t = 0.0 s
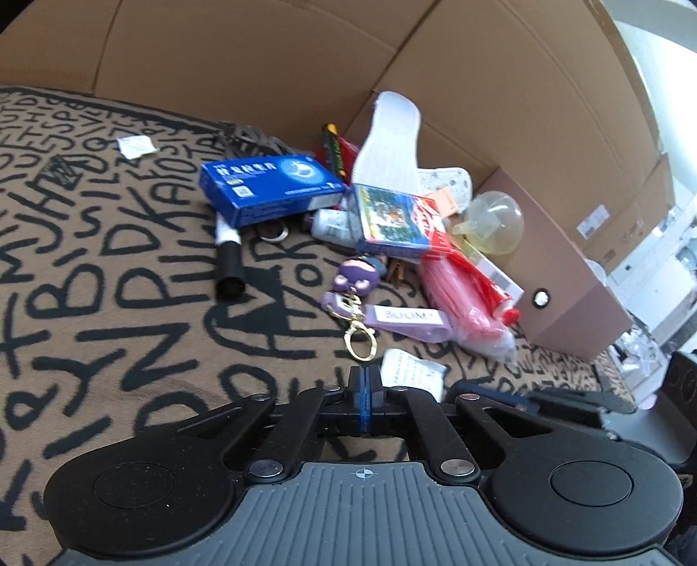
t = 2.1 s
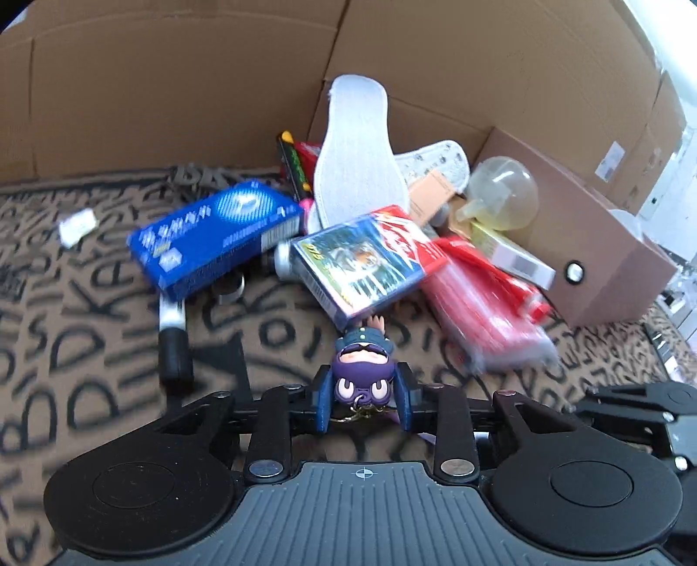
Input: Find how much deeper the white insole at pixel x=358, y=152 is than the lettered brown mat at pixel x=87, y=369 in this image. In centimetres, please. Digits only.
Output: 12.9
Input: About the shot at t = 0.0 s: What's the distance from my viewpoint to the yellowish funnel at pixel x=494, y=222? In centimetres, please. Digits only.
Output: 38.6
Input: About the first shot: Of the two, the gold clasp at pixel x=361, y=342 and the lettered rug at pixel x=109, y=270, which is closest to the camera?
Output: lettered rug
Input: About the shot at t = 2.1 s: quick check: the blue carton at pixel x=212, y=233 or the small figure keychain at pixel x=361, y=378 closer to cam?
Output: small figure keychain
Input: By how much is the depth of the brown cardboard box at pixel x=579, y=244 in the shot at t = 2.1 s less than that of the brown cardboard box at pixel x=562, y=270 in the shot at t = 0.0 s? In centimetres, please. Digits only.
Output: 6.4
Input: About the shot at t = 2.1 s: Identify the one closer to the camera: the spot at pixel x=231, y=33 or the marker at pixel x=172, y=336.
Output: marker at pixel x=172, y=336
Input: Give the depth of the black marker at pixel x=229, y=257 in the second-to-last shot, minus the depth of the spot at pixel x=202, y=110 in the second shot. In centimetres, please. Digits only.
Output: -8.6
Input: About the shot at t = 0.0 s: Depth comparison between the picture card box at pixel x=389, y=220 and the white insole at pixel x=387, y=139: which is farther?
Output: white insole
